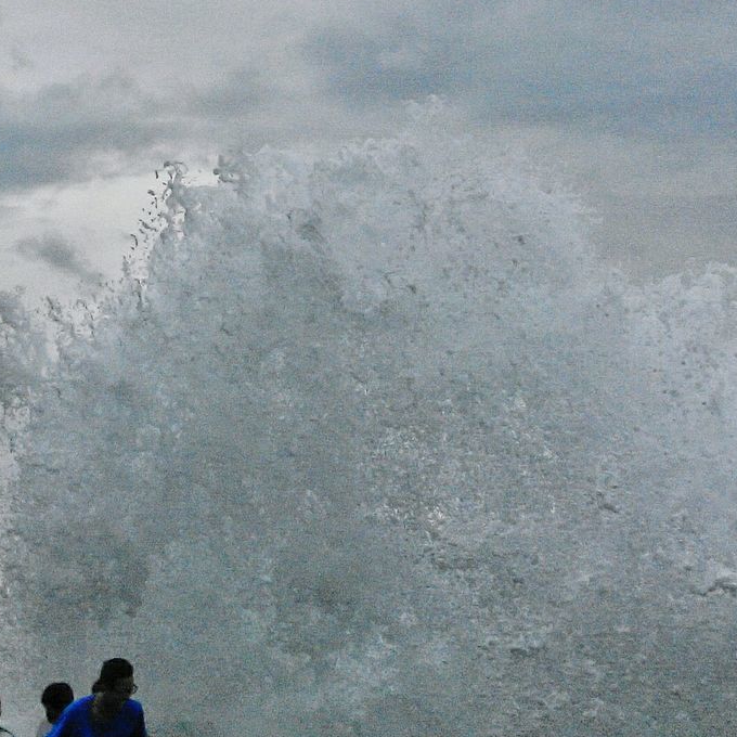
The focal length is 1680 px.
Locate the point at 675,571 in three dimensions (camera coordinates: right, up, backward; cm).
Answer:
(267, -177, -1471)

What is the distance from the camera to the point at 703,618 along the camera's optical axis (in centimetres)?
1453

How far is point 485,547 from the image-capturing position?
1470 centimetres

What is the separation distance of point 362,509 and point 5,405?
6.24 m

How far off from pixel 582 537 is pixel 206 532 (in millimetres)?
3904

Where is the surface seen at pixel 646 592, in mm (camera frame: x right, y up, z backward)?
(2394, -1933, -14548)

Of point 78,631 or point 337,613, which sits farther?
point 78,631

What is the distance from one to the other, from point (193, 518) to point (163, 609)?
0.99 m

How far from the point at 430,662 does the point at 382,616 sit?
0.76 metres

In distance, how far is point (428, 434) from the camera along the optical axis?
15574mm

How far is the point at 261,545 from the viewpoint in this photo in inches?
631

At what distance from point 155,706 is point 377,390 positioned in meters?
3.66

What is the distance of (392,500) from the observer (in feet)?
50.5

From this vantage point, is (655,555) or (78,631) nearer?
(655,555)

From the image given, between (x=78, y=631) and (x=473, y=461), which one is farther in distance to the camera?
(x=78, y=631)

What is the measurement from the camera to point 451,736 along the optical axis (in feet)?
46.2

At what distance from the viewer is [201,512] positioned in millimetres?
16711

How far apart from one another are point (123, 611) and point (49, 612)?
4.97 feet

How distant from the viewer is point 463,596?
573 inches

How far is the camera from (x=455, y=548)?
14781 millimetres

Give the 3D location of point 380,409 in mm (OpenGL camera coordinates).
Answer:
(117, -389, -15946)
